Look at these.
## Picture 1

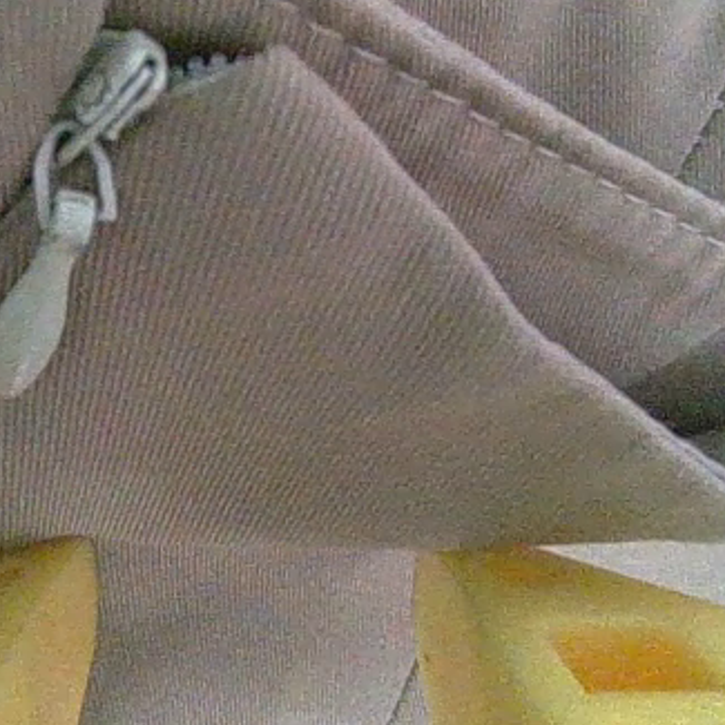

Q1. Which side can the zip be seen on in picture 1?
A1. Left

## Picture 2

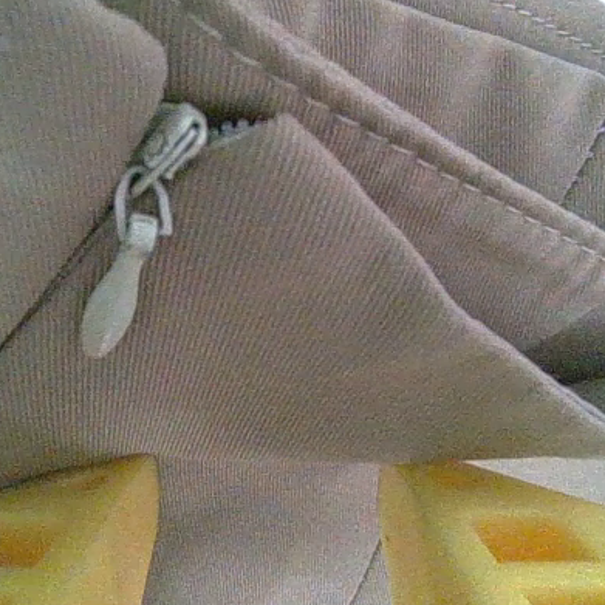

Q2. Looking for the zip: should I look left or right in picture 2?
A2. Left

